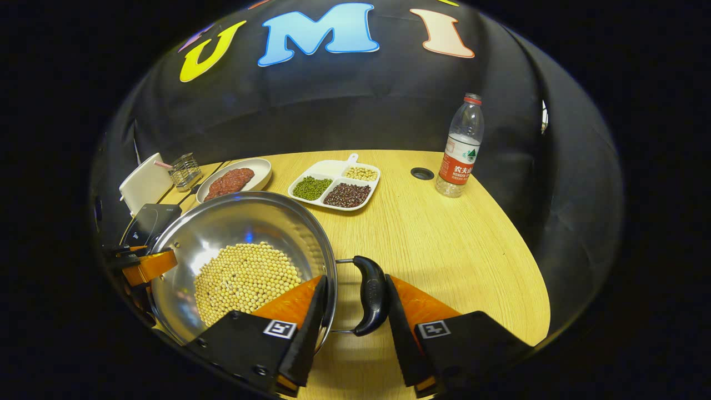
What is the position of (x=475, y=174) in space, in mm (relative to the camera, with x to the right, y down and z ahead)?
(430, -122, 537)

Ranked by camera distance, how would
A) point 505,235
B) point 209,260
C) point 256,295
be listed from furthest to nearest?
point 505,235
point 209,260
point 256,295

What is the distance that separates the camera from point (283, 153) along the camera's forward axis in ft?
1.756

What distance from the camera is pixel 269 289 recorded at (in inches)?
6.65

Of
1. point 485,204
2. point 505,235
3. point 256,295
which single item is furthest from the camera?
point 485,204

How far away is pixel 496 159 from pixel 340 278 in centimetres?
65.9

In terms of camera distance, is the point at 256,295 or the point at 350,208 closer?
the point at 256,295

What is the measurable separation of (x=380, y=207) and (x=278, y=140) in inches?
16.88

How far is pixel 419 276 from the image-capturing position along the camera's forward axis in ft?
0.634

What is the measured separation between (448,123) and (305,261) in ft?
1.871

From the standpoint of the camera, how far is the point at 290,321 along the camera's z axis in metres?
0.074

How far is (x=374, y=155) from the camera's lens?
0.498 metres

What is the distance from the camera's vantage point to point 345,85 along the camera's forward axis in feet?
1.292

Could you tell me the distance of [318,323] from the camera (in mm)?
88

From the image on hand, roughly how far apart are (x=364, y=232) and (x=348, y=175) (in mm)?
163

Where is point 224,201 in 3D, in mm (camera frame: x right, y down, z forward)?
(-198, -4, 212)

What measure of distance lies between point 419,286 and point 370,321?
10.8 centimetres

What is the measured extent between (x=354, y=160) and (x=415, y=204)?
0.651ft

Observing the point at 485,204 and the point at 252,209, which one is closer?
the point at 252,209

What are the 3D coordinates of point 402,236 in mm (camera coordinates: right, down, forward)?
(67, 53, 250)

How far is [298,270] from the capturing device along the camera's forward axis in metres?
0.189

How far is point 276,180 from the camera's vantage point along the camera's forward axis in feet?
1.309

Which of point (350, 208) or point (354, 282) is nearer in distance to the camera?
point (354, 282)
